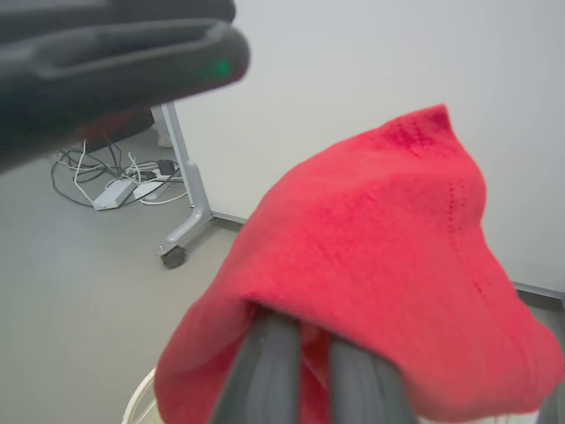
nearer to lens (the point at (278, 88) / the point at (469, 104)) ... the point at (469, 104)
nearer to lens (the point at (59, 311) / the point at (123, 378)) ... the point at (123, 378)
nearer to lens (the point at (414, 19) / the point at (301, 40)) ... the point at (414, 19)
